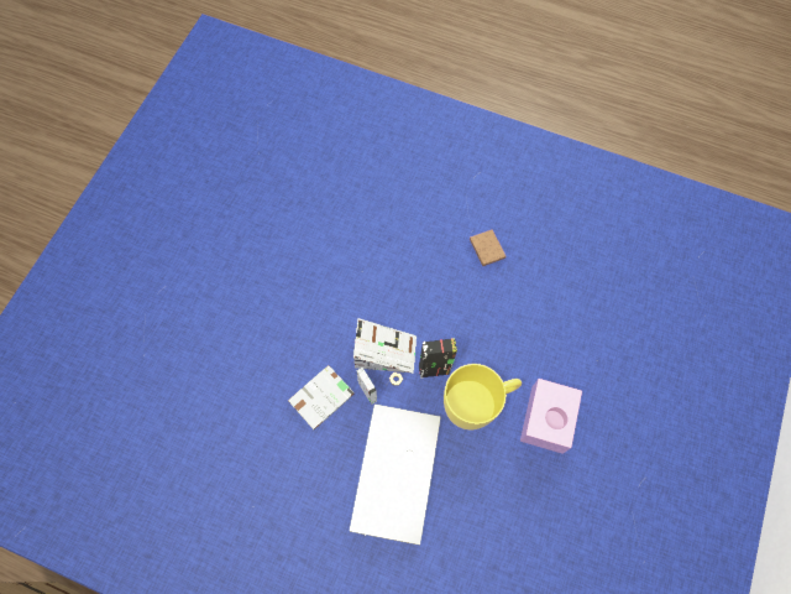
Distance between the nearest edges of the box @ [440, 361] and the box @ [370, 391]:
3 inches
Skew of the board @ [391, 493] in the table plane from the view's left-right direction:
80°
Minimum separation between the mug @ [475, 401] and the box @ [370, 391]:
4 inches
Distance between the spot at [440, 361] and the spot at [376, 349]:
4 inches
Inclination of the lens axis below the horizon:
68°
